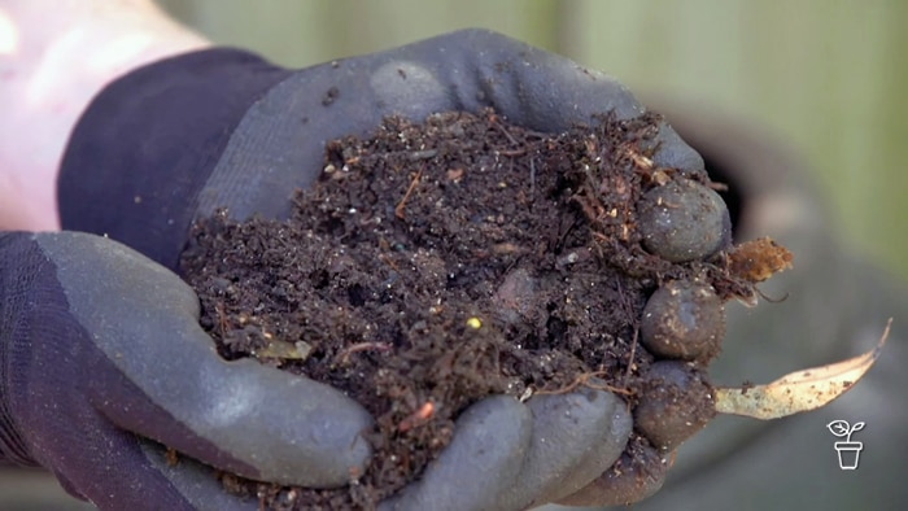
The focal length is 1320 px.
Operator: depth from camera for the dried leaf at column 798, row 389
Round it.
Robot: I'd estimate 38 centimetres.
